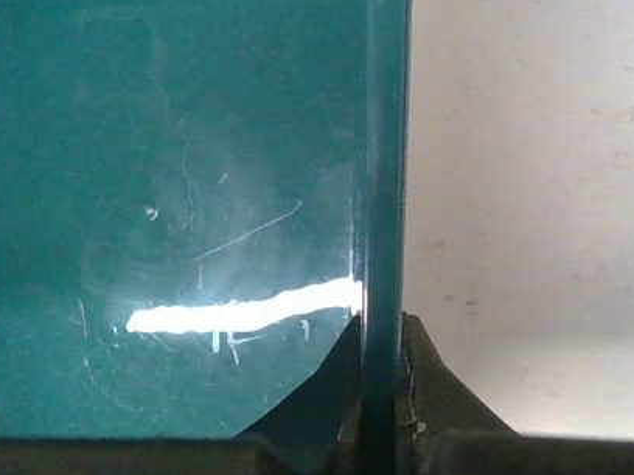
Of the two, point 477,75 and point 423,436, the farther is point 477,75.
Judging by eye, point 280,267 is 0.171 m from the camera.
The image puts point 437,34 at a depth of 0.240 m.
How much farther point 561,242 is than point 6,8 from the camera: 0.030 m.
